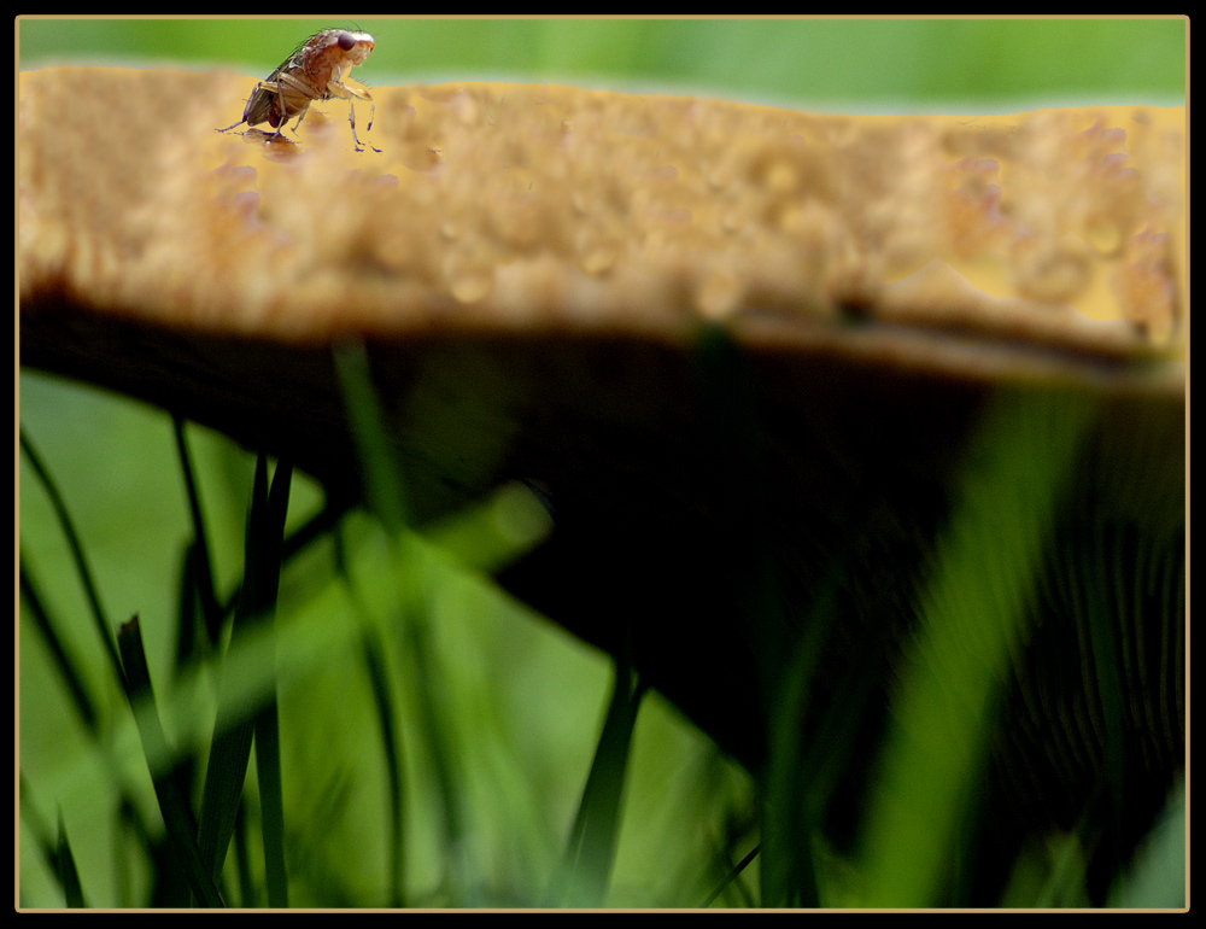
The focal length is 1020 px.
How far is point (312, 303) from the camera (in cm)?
3.2
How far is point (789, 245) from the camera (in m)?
0.03
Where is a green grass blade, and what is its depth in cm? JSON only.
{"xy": [408, 594], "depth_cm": 4.4}
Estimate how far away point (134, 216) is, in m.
0.04
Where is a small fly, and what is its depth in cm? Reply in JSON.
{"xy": [310, 81], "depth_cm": 4.5}
